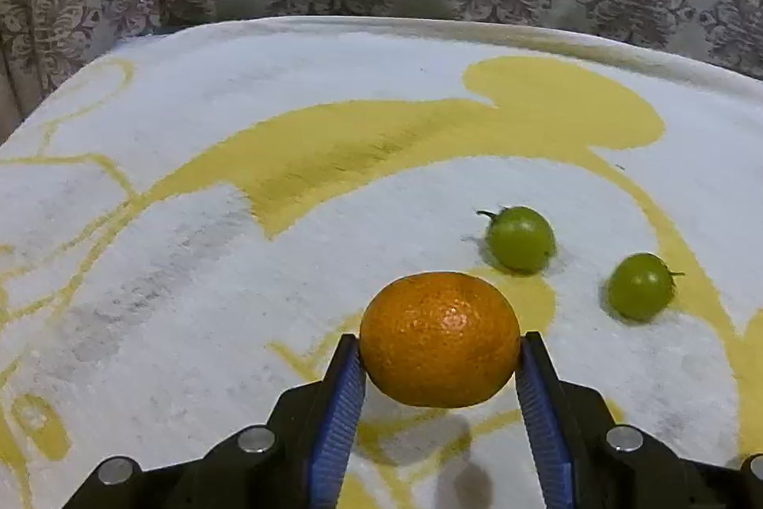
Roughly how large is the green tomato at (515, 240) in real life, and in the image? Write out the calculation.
Actual size: about 3.0 cm
Opposite edges: (487, 244), (553, 236)
Apparent size = sqrt((553 - 487)^2 + (244 - 236)^2) = 66 px
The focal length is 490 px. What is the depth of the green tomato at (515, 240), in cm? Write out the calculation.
Distance = focal length * actual size / apparent size = 490 * 3.0 / 66 = 22.3 cm
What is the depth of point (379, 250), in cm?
22.1
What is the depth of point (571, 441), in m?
0.080
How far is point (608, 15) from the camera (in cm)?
46.6
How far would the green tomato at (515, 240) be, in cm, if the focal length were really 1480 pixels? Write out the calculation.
Distance = focal length * actual size / apparent size = 1480 * 3.0 / 66 = 67.3 cm
